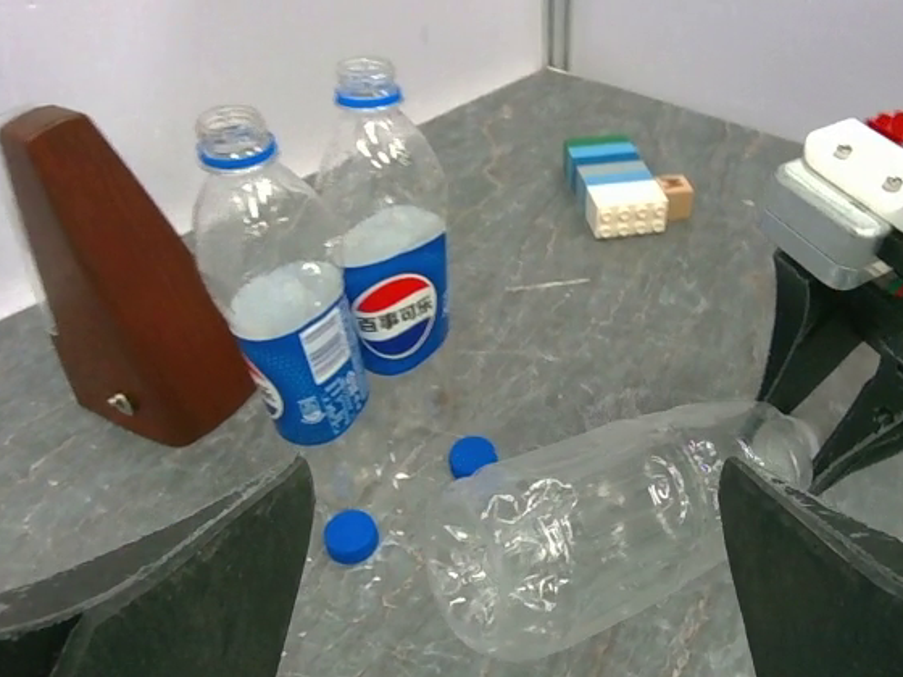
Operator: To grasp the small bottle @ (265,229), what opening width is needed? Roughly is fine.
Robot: 6 cm
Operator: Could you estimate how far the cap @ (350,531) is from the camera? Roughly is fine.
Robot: 40 cm
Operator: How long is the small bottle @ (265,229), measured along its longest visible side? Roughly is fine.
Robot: 17 cm
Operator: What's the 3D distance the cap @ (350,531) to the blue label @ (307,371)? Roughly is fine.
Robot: 11 cm
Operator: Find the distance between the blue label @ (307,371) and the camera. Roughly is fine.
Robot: 34 cm
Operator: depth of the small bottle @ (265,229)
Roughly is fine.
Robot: 29 cm
